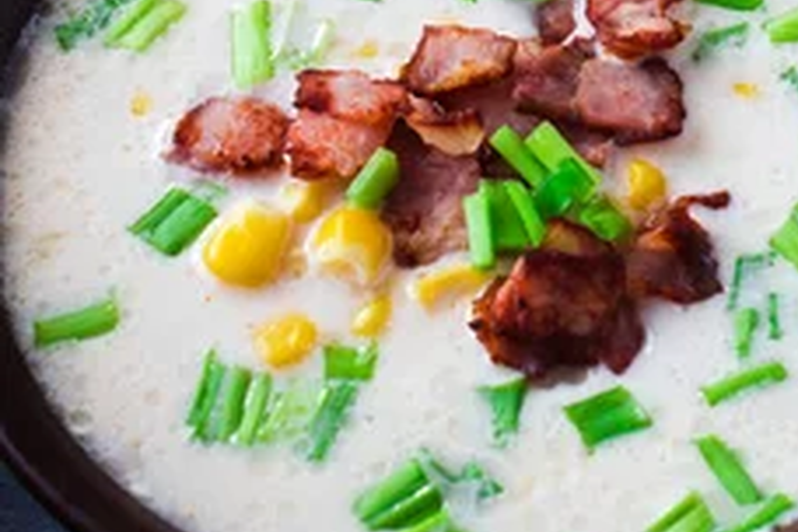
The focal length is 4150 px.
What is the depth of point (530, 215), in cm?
59.4
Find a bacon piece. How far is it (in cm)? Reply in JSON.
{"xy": [561, 309], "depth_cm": 58.2}
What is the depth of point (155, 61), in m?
0.621
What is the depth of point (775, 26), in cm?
62.3
